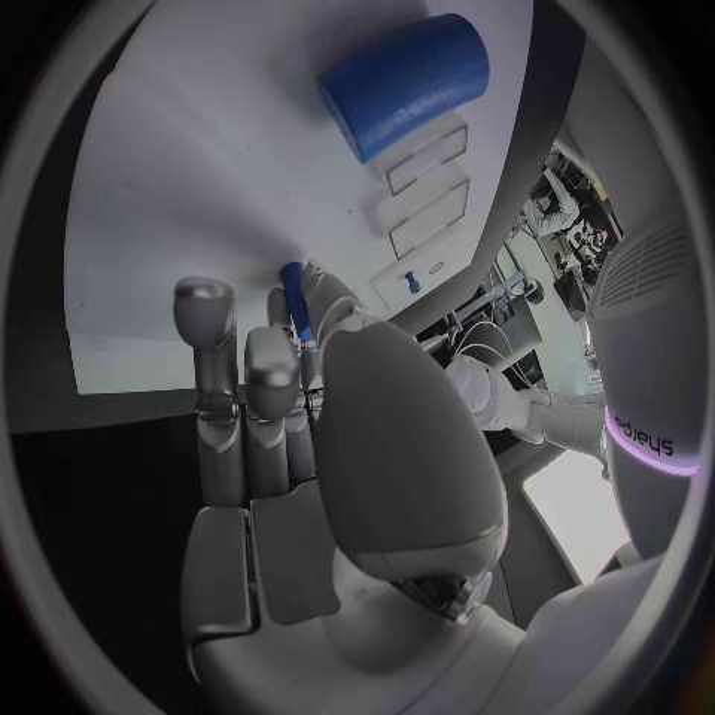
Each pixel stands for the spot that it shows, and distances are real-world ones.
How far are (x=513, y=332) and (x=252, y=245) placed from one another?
1.809 meters

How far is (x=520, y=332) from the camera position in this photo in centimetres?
126.4

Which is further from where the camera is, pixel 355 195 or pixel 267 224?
pixel 355 195

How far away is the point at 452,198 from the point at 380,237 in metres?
0.061

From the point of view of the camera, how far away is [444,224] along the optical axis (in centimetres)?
14.0

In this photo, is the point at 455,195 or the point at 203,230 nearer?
the point at 203,230

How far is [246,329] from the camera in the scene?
156mm

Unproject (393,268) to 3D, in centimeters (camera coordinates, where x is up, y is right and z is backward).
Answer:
(7.4, 4.4, -20.2)

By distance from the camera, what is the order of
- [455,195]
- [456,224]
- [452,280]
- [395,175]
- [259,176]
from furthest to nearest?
[452,280] > [456,224] > [455,195] > [395,175] > [259,176]

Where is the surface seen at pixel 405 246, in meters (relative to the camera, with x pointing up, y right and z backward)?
(0.069, 0.042, -0.146)

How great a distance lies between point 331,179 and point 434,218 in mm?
82

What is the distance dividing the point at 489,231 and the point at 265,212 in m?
0.314

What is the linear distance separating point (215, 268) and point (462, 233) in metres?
0.245

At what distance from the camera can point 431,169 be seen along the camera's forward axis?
0.310 ft

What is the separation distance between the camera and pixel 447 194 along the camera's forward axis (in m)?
0.112

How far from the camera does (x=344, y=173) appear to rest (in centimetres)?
9.0

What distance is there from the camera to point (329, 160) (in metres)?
0.080

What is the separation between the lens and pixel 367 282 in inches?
8.14

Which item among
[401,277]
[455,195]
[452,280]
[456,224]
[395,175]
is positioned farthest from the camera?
[452,280]

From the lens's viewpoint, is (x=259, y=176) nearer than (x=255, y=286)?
Yes

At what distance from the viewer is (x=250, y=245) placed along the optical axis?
0.293 feet

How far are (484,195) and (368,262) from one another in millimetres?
137

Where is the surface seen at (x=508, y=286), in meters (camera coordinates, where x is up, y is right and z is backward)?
(0.434, 1.214, -1.245)
